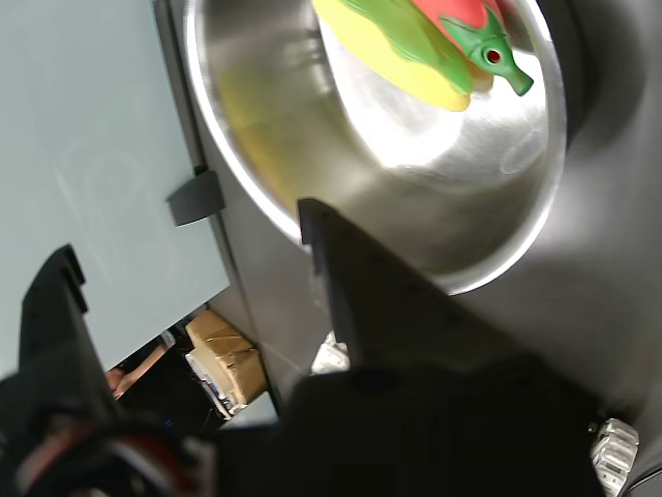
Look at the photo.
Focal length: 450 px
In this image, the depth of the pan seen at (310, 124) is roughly 29.1 cm.
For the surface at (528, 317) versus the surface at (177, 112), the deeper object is the surface at (177, 112).
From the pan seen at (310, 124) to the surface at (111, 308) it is 34.7 cm.
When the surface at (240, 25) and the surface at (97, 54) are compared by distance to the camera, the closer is the surface at (240, 25).
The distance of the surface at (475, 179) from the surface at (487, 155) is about 1.8 cm.
